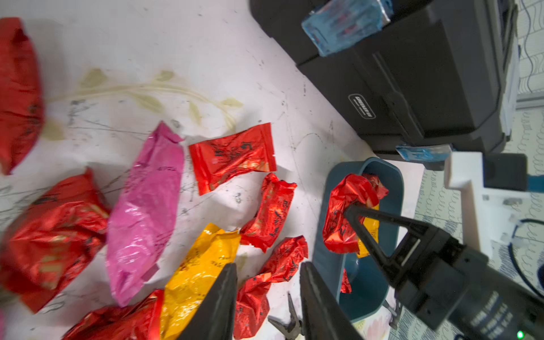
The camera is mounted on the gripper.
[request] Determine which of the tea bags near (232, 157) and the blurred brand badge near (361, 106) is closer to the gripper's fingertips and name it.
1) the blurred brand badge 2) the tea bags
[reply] 2
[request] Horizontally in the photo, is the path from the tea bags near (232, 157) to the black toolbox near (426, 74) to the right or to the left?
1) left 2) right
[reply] 2
